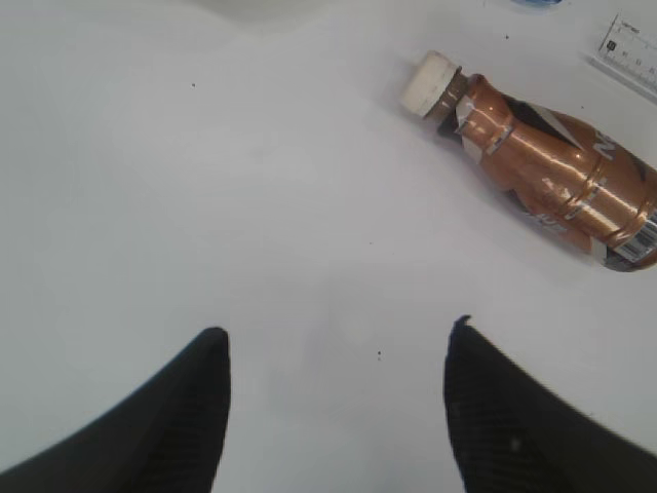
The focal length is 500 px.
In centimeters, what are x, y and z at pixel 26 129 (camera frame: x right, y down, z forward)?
(-16.5, -5.4, 27.9)

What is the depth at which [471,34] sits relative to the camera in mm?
302

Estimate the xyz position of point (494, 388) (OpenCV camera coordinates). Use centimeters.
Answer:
(2.9, 2.8, 9.0)

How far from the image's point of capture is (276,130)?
0.29 m

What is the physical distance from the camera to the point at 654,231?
0.850 feet

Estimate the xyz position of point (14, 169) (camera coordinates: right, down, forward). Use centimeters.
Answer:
(-17.2, -3.3, 27.9)

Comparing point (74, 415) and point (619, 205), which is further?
point (74, 415)

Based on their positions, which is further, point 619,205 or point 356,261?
point 356,261

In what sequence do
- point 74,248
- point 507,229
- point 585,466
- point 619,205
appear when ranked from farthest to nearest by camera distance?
point 507,229 → point 74,248 → point 619,205 → point 585,466

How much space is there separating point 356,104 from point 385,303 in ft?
0.39

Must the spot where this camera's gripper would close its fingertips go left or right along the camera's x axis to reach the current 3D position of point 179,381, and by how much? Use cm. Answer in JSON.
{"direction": "left", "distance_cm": 2.9}

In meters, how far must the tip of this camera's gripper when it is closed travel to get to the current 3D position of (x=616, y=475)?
0.07

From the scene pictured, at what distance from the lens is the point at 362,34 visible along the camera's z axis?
295 millimetres

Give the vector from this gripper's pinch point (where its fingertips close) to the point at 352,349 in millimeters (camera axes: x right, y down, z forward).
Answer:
(12, 40, 183)

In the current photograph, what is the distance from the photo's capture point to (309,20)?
0.957 feet

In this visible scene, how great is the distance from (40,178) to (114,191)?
3.9cm

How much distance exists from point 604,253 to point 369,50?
6.79 inches

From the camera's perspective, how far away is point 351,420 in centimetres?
30.5

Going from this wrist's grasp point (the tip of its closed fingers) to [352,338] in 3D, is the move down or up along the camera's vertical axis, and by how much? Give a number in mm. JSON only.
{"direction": "down", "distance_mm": 34}

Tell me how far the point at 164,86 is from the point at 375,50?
0.12 meters

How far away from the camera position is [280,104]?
0.959 feet

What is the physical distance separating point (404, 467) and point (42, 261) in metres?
0.24

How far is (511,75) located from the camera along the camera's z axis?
30.5 centimetres

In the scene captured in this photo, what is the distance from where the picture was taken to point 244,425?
0.30m

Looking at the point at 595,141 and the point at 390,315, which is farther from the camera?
the point at 390,315

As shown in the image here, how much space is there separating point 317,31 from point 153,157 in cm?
11.8

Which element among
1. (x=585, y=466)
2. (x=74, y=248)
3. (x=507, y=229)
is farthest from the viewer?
(x=507, y=229)
